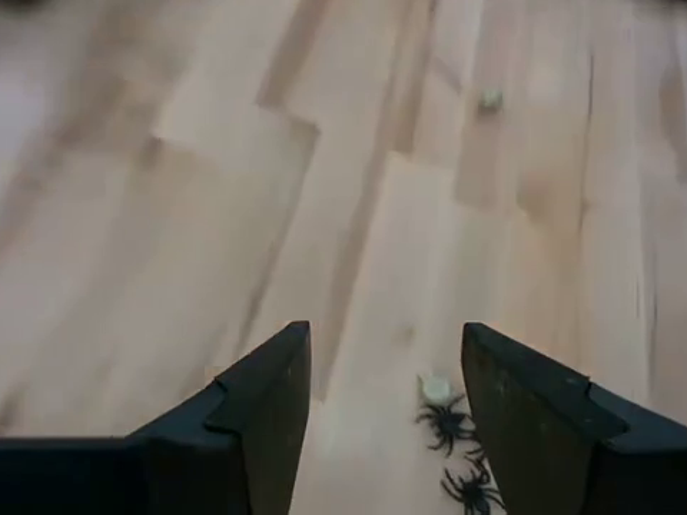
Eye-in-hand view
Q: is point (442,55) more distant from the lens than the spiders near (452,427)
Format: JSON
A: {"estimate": true}
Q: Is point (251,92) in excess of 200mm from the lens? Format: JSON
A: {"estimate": true}
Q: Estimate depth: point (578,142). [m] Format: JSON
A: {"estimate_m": 0.324}
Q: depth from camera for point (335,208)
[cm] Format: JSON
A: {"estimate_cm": 26.2}
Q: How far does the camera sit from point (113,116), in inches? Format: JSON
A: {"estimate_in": 10.1}
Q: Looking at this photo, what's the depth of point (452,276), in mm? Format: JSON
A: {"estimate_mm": 261}
